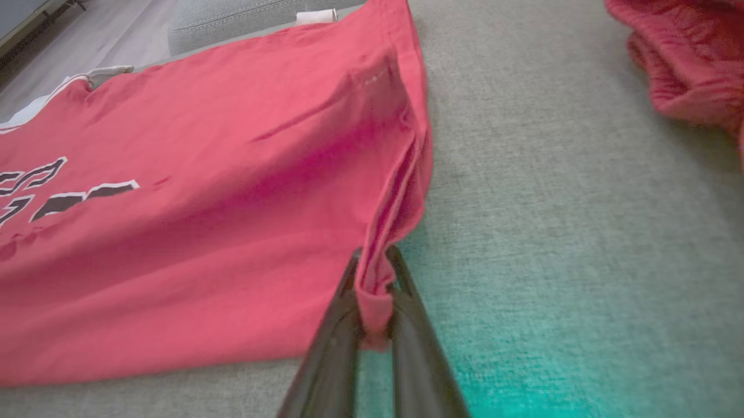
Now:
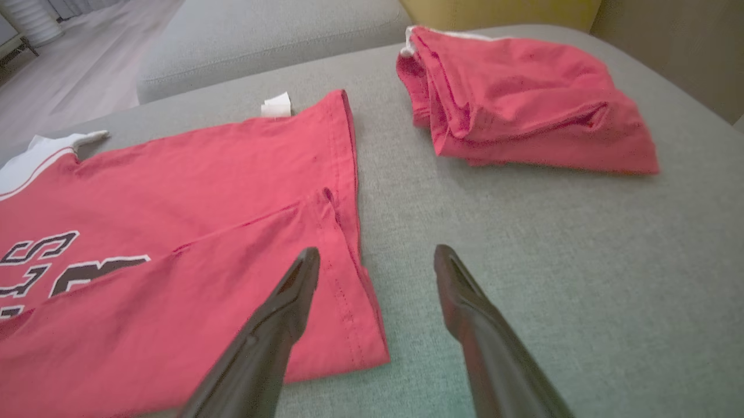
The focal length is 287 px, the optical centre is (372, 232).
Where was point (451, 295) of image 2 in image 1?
on the gripper
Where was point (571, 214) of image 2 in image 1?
out of view
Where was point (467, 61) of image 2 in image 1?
out of view
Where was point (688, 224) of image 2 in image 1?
out of view
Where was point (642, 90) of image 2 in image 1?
out of view
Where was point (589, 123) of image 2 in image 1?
out of view
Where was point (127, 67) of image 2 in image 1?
[169, 21]
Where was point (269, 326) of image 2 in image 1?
on the gripper
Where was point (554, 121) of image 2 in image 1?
out of view
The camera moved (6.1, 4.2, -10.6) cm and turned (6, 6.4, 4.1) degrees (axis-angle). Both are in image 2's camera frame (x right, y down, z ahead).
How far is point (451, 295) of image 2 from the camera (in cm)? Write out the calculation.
Same point in image 1: it moves with the camera, so can't triangulate
Depth ≈ 8.5 cm
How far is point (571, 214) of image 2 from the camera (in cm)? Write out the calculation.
Same point in image 1: out of view, so can't triangulate
Depth ≈ 17.9 cm
